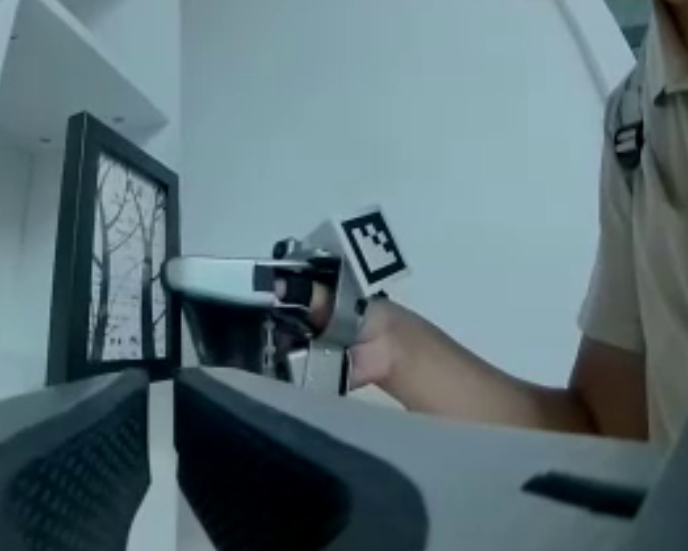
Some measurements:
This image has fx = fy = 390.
What's the depth to the surface at 232,132?
The camera is 81.1 cm from the surface at 232,132.

Is the surface at 481,381 in front of the surface at 350,85, as seen from the camera? Reply YES or NO.
YES.

the surface at 114,274 vs the surface at 389,345, which is further away
The surface at 389,345 lies farther out.

distance from camera to the surface at 61,38?
The depth is 24.0 cm.

In this picture, how far from the camera is the surface at 208,53?
It's roughly 84.0 cm from the lens.

How far is it from the surface at 232,132 over to the surface at 350,85?
roughly 27.6 cm

